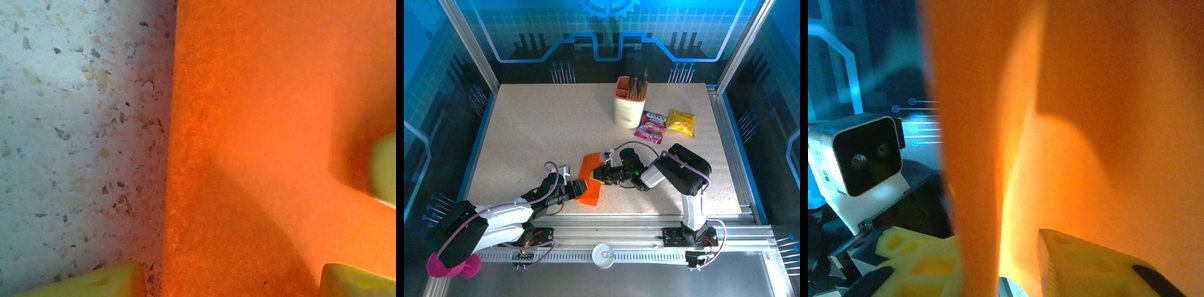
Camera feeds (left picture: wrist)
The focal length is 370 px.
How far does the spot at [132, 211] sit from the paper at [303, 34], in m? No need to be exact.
Around 0.07 metres.
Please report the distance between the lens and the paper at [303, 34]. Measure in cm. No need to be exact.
That's 11 centimetres.
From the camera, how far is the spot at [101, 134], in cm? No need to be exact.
I'd say 10 centimetres.
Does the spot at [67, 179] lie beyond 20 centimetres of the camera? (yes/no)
no
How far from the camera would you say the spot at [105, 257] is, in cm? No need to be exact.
About 10 centimetres from the camera.
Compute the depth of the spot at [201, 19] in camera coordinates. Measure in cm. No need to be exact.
Around 10 centimetres.
